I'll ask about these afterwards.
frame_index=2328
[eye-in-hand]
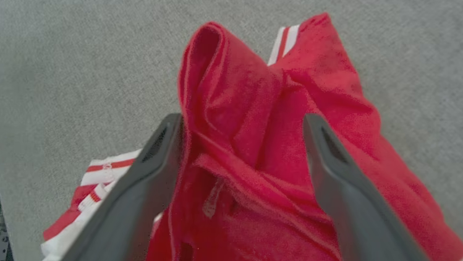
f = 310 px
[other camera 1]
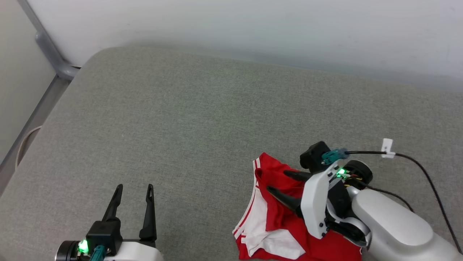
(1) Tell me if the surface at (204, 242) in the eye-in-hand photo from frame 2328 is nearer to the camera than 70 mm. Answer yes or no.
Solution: no
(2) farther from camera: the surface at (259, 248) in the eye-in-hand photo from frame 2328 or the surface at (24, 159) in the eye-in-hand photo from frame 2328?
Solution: the surface at (24, 159) in the eye-in-hand photo from frame 2328
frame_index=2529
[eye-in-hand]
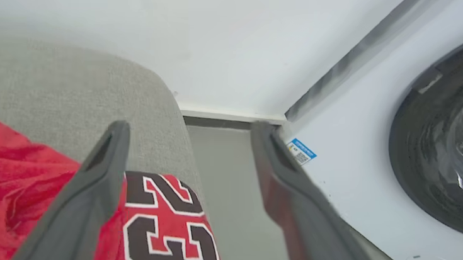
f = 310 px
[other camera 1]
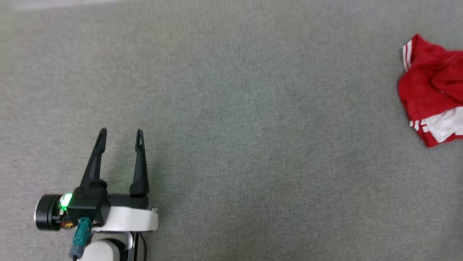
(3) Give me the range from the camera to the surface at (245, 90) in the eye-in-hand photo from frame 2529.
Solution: 737 mm
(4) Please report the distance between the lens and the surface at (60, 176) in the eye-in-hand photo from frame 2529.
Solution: 186 mm
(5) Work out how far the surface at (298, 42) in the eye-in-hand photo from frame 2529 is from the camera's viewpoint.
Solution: 659 mm
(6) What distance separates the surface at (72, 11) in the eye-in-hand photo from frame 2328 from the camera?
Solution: 242 mm
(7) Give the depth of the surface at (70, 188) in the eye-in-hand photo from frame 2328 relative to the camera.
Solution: 193 mm
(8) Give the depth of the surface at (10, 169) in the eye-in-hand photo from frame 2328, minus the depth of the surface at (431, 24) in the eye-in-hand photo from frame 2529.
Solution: -338 mm
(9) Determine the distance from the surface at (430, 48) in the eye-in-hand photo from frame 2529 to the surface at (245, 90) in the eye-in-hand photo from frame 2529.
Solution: 357 mm
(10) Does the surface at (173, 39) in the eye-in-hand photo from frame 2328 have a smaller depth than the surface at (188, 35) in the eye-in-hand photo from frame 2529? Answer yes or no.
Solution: yes
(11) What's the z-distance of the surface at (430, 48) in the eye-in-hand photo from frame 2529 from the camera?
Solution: 582 mm
